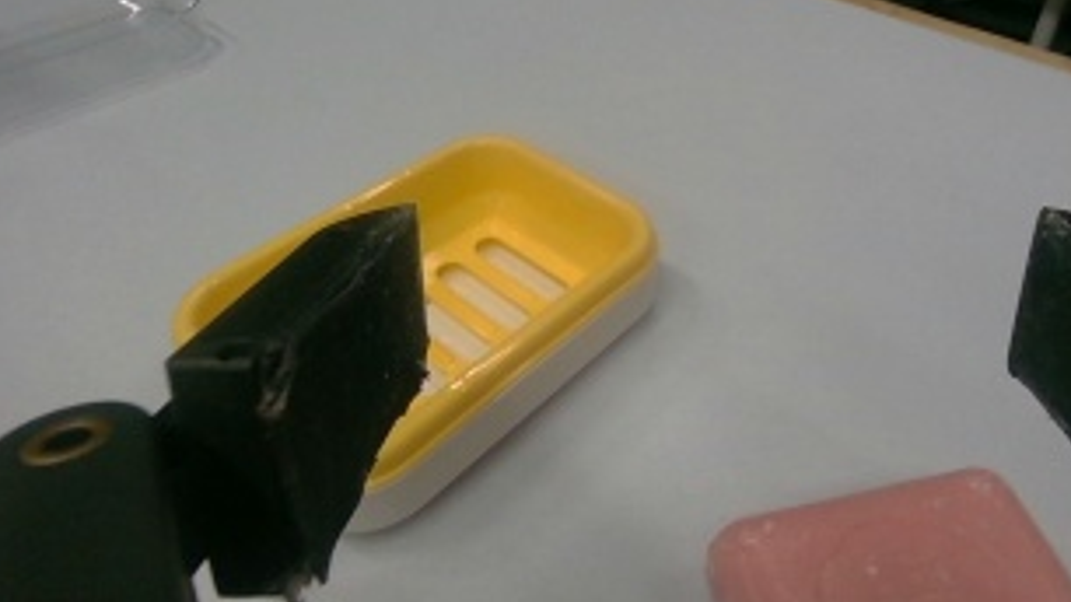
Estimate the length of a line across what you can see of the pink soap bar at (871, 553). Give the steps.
True size: about 7.9 cm
Edge pixels: (712, 553), (1055, 553)
Apparent size = 1055 - 712 = 343 px
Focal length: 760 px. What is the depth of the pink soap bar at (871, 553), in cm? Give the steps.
Distance from the camera = focal length * true size / apparent size = 760 * 7.9 / 343 = 17.5 cm
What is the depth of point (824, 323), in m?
0.263
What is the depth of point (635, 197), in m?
0.314
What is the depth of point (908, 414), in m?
0.236
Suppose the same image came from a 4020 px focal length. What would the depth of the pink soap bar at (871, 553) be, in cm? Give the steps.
Distance from the camera = focal length * true size / apparent size = 4020 * 7.9 / 343 = 92.6 cm
